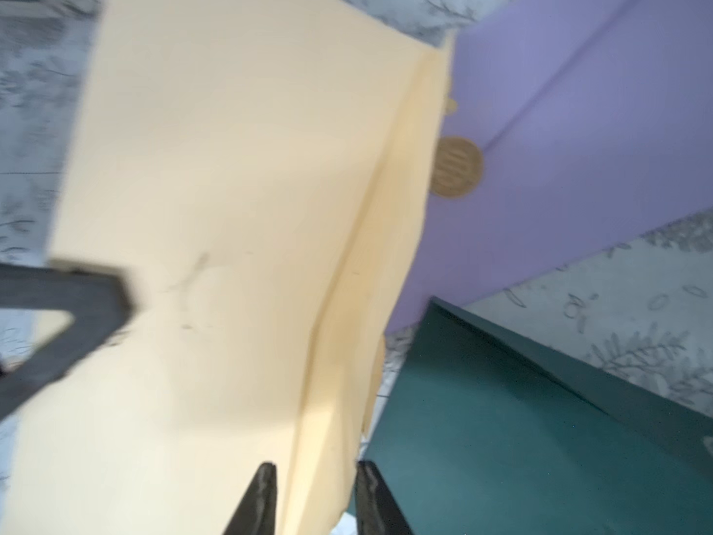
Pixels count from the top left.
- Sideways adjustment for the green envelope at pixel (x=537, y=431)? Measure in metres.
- Right by 0.095 m.
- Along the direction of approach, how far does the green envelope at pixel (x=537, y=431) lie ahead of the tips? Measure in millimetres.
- 40 mm.
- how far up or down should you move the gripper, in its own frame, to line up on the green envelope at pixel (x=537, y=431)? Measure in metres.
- Down by 0.026 m.
